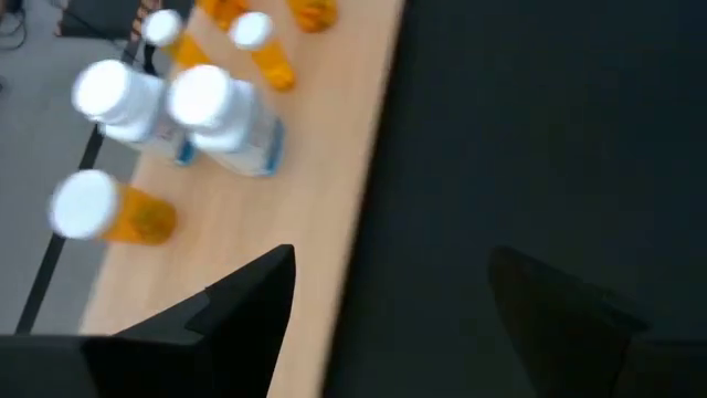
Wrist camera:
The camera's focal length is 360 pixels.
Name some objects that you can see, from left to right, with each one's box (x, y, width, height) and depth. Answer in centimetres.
- orange pill bottle: [49, 169, 128, 76], 22.5 cm
- white pill bottle: [72, 60, 124, 106], 22.3 cm
- orange pill bottle: [141, 10, 70, 59], 25.9 cm
- white pill bottle: [167, 65, 117, 112], 21.0 cm
- orange pill bottle: [229, 12, 66, 79], 24.2 cm

